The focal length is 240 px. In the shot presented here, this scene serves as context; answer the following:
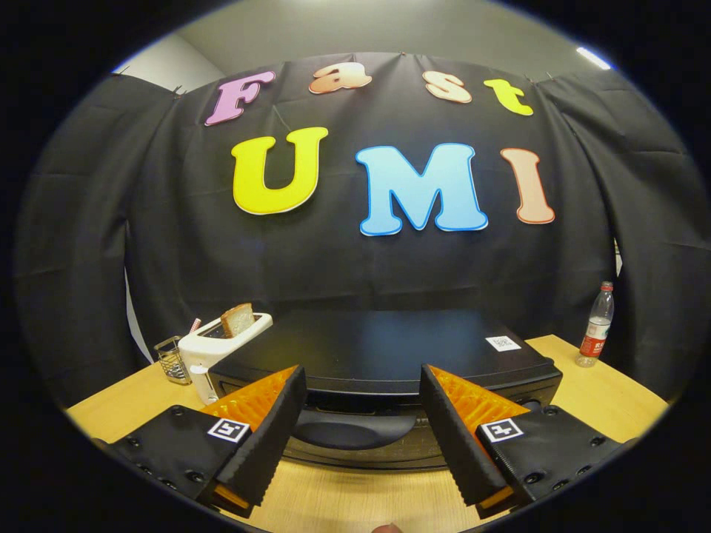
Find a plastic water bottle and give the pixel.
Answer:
(597, 325)

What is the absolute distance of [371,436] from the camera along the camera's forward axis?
0.376 ft

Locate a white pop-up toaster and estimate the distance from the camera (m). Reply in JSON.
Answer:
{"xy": [218, 345], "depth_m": 0.292}

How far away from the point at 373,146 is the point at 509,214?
460mm

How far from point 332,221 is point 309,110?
482 millimetres

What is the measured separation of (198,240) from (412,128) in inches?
30.42

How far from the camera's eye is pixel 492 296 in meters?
0.599

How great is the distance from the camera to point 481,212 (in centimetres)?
60.2

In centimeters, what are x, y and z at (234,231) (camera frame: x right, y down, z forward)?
(-35.4, -12.0, 64.3)

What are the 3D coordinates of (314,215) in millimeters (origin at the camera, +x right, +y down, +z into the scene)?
(-111, -156, 633)

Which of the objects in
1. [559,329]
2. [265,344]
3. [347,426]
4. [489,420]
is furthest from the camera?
[559,329]

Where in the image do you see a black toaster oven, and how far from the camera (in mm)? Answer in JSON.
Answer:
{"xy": [392, 352], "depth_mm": 216}

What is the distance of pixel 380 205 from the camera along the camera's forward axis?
0.622 metres

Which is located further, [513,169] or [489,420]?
[513,169]

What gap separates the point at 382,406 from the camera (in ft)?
0.482

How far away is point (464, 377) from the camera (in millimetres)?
155

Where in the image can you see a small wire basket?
(171, 360)

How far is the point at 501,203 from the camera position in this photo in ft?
1.966

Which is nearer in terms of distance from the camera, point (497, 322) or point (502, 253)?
point (497, 322)

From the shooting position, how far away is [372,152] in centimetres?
62.8

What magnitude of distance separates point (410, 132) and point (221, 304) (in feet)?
2.709
